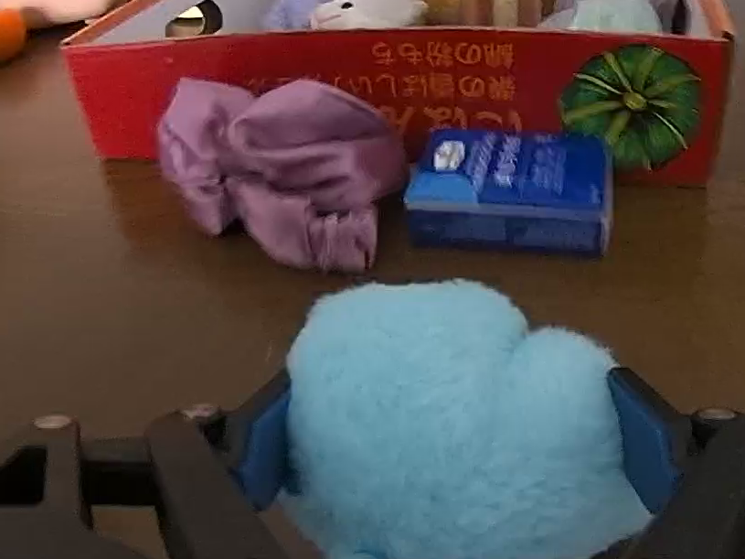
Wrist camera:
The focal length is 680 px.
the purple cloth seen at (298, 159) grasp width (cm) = 6.1
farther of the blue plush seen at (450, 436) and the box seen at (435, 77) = box
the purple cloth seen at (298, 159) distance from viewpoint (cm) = 24.3
